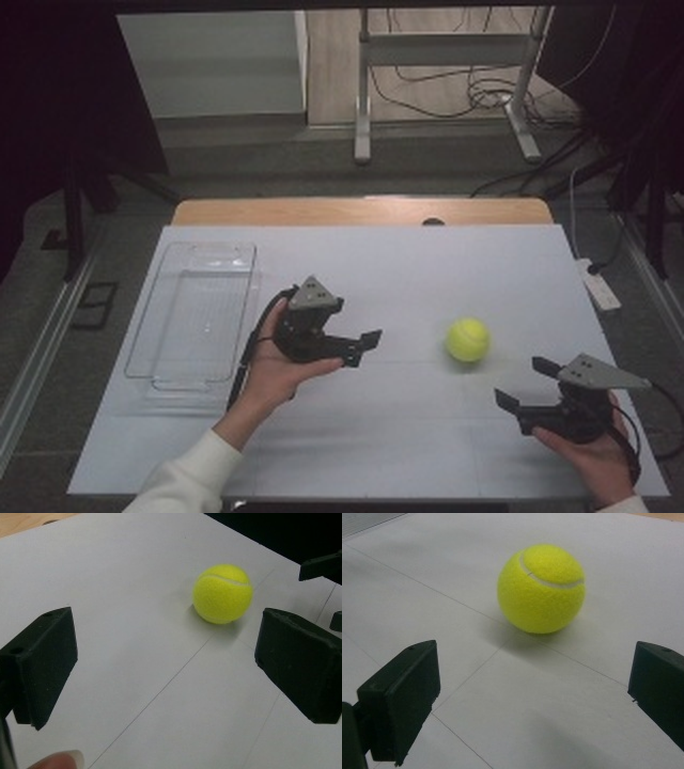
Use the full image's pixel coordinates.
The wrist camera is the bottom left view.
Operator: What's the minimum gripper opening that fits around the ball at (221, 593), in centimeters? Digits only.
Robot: 6.3
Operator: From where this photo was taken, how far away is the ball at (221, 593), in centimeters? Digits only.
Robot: 23.9
